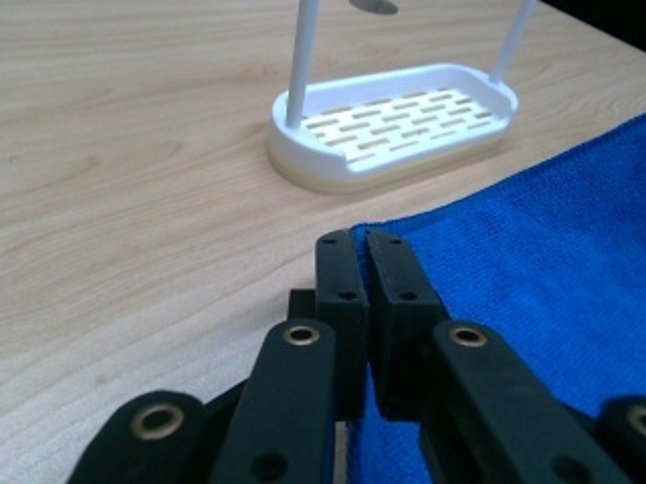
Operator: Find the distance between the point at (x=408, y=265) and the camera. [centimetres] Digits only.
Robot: 9.2
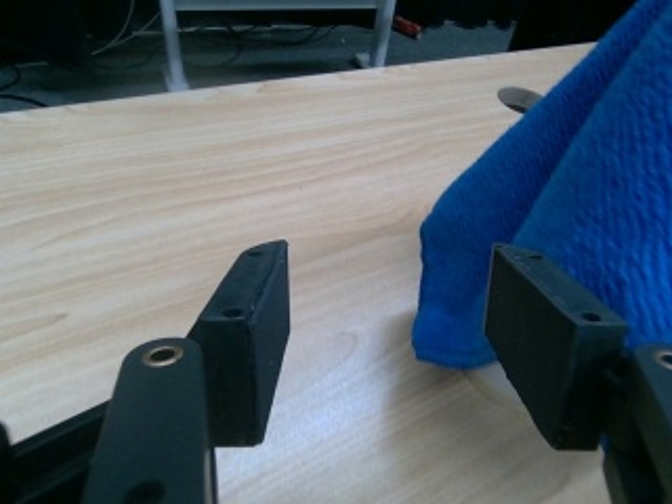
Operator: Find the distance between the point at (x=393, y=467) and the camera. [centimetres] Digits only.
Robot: 17.8
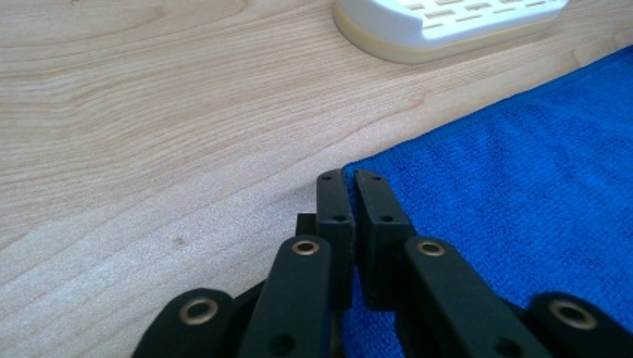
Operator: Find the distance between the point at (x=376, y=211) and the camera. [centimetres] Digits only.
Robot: 8.0
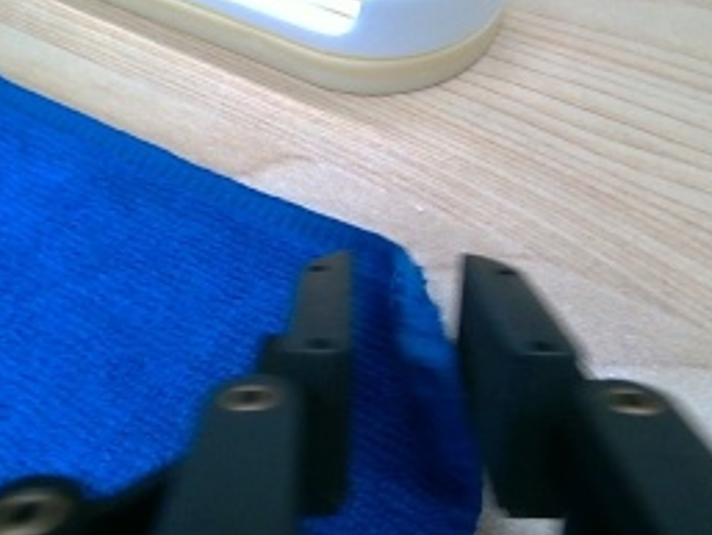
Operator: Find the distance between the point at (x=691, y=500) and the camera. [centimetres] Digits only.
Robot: 5.3
